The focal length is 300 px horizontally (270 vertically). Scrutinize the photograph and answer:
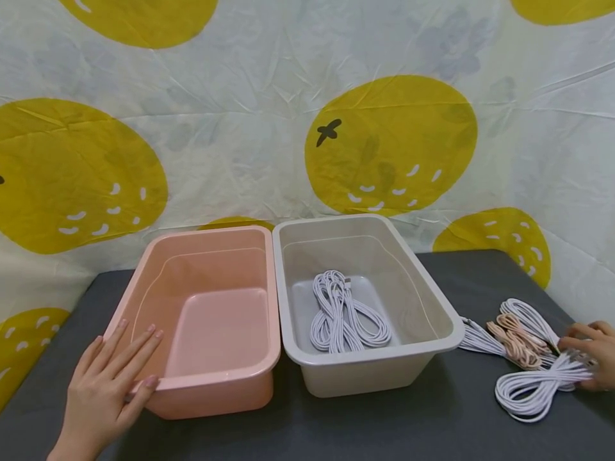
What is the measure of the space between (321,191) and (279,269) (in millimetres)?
261

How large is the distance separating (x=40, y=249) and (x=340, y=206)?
2.080 feet

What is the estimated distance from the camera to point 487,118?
0.556 metres

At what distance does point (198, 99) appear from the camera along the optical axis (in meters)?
0.525

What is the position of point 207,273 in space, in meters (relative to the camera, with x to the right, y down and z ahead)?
(-0.218, 0.102, 0.642)

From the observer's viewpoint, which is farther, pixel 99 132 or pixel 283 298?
pixel 99 132

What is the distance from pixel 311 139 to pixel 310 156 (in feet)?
0.127

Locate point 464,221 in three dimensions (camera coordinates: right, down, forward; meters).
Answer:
(0.367, -0.024, 0.720)

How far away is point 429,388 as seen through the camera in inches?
19.05

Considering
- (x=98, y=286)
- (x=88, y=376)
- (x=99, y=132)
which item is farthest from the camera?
(x=98, y=286)

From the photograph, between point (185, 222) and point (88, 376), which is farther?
point (185, 222)

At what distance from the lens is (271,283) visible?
0.452m

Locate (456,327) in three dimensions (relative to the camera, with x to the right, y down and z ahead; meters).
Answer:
(0.184, 0.132, 0.379)

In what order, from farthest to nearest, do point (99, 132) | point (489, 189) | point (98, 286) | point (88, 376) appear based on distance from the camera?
point (98, 286)
point (489, 189)
point (99, 132)
point (88, 376)

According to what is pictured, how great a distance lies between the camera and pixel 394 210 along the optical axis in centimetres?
70.1

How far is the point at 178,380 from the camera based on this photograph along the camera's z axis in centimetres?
33.3

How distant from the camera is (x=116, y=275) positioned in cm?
75.8

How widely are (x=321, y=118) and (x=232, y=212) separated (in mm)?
302

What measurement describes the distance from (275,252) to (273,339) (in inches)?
7.14

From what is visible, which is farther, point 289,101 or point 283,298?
point 289,101

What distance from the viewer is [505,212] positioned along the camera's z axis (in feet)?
2.273

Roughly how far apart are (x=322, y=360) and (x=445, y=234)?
53.0 centimetres

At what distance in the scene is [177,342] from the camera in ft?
1.832
